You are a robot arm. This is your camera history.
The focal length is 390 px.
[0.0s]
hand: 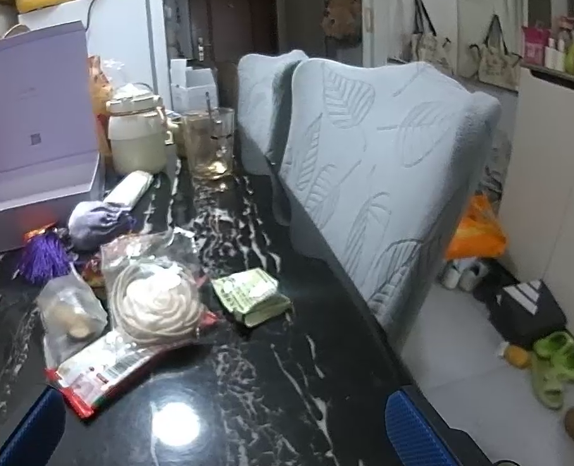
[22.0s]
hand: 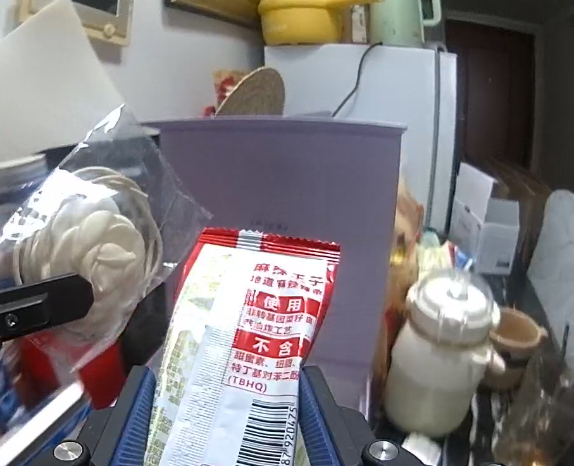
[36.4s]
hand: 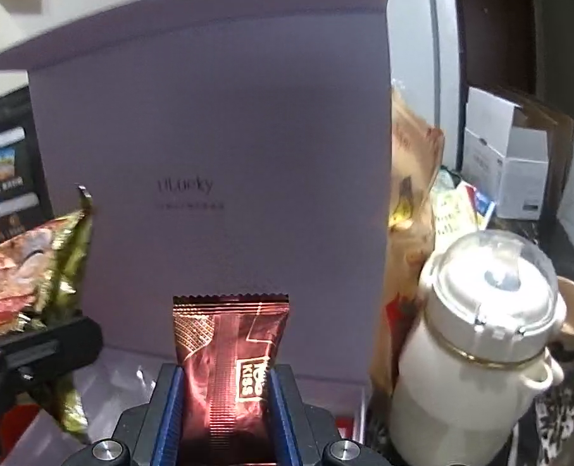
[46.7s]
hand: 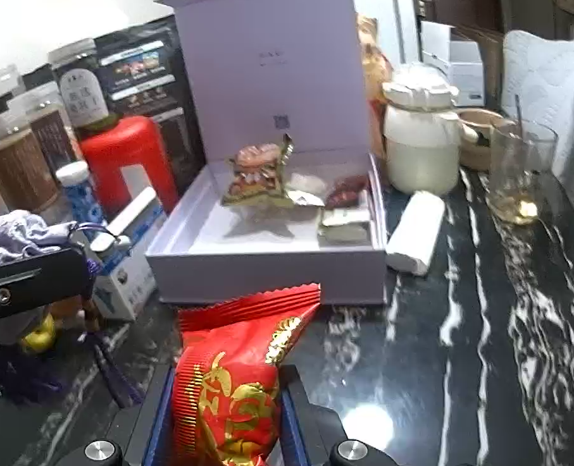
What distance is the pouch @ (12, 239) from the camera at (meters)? 0.127 m
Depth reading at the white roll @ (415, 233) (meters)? 0.390 m
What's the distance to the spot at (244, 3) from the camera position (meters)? 0.419 m
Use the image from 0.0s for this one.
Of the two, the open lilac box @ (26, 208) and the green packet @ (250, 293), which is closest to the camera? The green packet
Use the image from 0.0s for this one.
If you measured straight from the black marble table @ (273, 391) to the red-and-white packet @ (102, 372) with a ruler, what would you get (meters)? 0.124 m
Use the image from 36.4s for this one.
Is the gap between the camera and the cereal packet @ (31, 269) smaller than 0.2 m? Yep
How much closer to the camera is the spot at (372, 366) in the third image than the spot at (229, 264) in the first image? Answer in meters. 0.155 m
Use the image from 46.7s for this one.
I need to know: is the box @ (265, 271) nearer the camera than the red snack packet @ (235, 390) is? Nope
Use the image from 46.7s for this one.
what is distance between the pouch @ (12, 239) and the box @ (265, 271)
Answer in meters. 0.234 m
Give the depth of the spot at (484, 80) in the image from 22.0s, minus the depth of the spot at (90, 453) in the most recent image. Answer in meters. 3.109 m
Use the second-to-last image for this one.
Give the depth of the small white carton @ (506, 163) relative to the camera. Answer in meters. 0.547 m
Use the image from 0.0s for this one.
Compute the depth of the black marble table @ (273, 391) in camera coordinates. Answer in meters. 0.254 m
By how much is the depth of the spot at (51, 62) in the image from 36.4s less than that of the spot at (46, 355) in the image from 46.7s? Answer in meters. 0.131 m
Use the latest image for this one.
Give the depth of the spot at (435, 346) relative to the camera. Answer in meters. 0.292 m
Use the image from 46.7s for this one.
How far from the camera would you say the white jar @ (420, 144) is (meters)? 0.436 m
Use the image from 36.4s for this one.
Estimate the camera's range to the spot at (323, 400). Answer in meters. 0.256 m
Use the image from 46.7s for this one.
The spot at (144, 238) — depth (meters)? 0.381 m
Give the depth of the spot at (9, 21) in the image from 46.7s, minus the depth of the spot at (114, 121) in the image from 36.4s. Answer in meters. 0.201 m
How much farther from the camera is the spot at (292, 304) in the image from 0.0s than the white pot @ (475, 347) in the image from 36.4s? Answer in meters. 0.167 m
